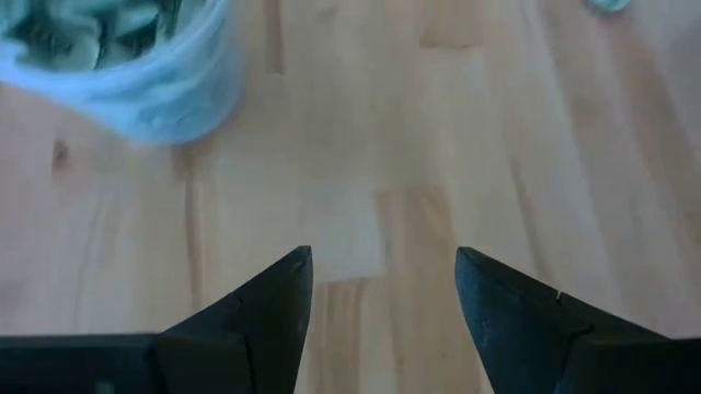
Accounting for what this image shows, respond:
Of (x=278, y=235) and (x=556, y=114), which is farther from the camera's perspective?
(x=556, y=114)

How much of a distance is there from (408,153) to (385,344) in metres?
0.107

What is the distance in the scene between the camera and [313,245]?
19.3 cm

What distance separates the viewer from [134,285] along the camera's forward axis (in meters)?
0.181

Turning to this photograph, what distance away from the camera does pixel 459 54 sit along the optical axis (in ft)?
0.759

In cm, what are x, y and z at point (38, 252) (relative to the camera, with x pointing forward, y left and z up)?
(18.1, 16.2, -2.7)

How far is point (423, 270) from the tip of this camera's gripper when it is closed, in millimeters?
92

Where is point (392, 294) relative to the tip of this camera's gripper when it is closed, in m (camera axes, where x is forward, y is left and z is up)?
(0.081, -0.011, -0.032)

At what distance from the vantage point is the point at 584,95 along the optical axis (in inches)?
9.11

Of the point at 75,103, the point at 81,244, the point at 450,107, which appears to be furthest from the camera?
the point at 450,107

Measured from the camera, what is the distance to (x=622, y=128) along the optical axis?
227 millimetres

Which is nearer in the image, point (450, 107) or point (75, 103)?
point (75, 103)

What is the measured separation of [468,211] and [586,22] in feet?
0.554

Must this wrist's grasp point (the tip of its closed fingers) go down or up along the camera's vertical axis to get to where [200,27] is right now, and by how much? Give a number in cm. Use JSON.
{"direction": "up", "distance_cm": 8.1}

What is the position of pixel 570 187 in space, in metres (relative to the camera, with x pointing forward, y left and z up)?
(0.214, -0.132, 0.008)

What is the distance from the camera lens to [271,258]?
0.190m

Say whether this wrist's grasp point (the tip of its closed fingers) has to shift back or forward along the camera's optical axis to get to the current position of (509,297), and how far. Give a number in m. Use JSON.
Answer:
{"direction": "back", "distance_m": 0.034}

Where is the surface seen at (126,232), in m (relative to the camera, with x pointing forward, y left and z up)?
(0.187, 0.121, -0.017)

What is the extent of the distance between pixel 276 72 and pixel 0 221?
0.167m

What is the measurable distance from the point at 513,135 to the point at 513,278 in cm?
16.2

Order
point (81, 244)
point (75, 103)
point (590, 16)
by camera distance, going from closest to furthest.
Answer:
point (75, 103), point (81, 244), point (590, 16)

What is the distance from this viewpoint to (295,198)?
0.199m

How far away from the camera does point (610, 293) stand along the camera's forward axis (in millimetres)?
200

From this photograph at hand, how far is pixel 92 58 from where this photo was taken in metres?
0.138

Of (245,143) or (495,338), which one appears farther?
(245,143)

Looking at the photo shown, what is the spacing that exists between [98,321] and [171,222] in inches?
2.31

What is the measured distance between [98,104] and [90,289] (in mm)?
101
